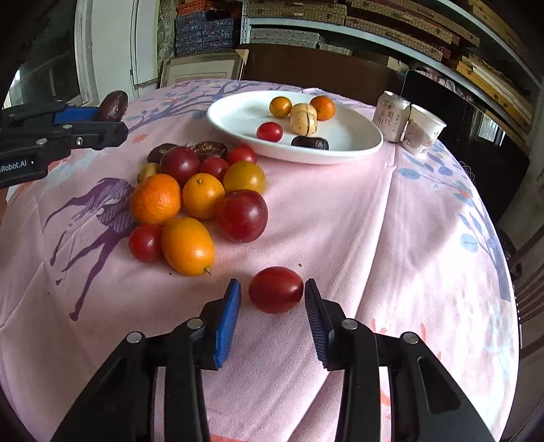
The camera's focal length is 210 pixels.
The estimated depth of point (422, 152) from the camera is 29.3 cm.
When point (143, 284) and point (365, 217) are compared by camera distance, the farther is point (365, 217).
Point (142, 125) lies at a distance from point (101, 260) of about 29.6 cm.
